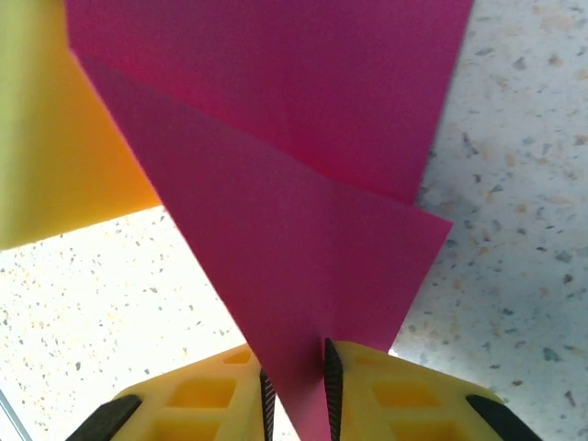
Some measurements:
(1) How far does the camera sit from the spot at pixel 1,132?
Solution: 4.1 cm
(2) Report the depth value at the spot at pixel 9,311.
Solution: 20.3 cm
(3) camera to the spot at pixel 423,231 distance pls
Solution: 9.9 cm
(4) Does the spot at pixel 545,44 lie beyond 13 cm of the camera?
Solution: nope
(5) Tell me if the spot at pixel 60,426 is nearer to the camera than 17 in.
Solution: yep
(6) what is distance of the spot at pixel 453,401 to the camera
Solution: 6.1 cm
